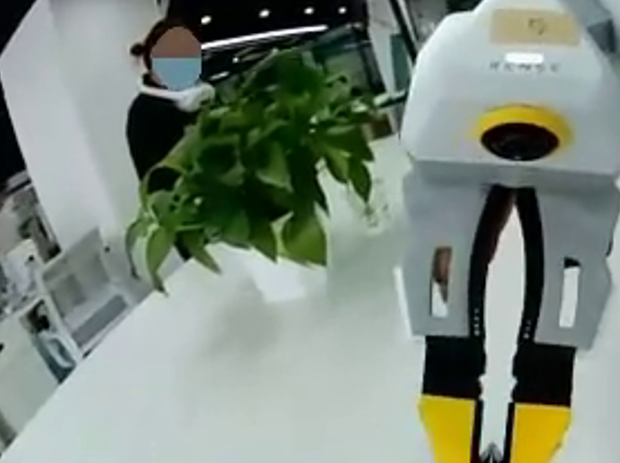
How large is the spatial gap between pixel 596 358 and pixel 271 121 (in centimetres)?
46.3

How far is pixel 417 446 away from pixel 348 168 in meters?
0.378

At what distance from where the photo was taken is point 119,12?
3.183 meters

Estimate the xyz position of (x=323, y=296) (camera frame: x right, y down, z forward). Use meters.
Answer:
(0.018, 0.092, 0.677)

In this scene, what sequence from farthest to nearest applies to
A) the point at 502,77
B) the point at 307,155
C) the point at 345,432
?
1. the point at 307,155
2. the point at 345,432
3. the point at 502,77

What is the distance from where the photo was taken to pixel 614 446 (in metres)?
0.242

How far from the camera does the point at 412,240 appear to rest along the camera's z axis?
0.173 m

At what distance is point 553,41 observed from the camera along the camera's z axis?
10.7cm

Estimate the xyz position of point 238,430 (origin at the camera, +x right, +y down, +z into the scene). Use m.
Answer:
(-0.087, 0.202, 0.468)

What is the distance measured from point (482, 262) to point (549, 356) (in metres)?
0.044

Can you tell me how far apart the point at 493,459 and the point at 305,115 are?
0.521m

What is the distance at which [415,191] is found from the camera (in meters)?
0.176

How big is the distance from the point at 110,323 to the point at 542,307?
261.6 cm

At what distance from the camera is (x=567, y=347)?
142 millimetres

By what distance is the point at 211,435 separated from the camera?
1.582 ft

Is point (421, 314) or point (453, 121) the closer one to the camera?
point (453, 121)

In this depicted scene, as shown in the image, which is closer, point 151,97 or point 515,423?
point 515,423

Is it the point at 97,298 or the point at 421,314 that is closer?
the point at 421,314

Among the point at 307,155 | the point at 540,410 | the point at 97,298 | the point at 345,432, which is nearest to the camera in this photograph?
the point at 540,410

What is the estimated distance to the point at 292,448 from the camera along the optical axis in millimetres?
405

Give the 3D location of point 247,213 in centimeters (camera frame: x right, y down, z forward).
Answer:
(-7.9, -2.3, 58.9)

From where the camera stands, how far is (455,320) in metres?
0.160

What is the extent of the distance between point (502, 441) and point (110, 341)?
89.5cm
